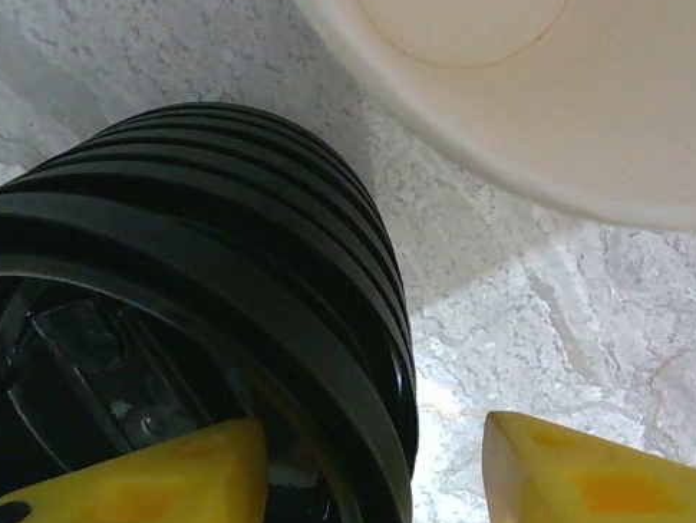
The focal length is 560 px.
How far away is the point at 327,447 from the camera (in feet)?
0.222

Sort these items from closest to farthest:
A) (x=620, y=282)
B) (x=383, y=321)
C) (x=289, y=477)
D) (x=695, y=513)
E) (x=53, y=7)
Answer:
1. (x=695, y=513)
2. (x=383, y=321)
3. (x=289, y=477)
4. (x=53, y=7)
5. (x=620, y=282)

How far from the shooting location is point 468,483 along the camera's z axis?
0.636 feet

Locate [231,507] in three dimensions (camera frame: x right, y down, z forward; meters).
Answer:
(-0.015, 0.032, 0.074)

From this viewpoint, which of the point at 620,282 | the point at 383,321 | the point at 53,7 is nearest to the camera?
the point at 383,321

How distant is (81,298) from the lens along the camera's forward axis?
86mm

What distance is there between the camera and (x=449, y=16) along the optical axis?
14.4cm

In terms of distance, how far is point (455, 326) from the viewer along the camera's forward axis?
0.571 feet

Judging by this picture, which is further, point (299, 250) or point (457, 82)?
point (457, 82)

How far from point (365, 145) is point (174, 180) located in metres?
0.086

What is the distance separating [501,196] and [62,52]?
125 millimetres

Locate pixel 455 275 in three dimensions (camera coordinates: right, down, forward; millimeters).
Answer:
(33, 4, 168)

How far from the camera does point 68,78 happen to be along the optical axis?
0.147 metres

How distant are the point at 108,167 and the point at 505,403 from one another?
0.485 ft

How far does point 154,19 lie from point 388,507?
0.426 ft

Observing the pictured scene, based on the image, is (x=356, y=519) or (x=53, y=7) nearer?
(x=356, y=519)

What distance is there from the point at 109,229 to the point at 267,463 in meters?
0.050

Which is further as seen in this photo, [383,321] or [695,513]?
[383,321]

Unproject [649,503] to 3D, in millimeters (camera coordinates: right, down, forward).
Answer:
(37, 30, 68)

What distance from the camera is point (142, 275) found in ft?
0.209

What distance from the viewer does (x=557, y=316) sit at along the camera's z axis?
0.571 ft

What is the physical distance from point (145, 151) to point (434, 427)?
0.447 ft

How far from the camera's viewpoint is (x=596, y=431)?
0.620 feet
